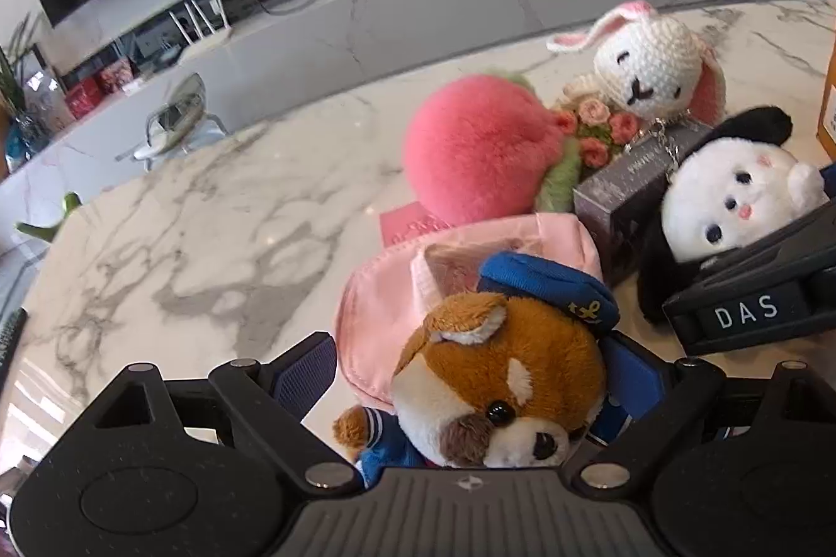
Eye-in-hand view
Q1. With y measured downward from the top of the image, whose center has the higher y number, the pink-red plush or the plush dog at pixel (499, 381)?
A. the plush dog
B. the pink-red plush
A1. A. the plush dog

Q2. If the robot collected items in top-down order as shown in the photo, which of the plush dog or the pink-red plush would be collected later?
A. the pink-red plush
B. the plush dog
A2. B. the plush dog

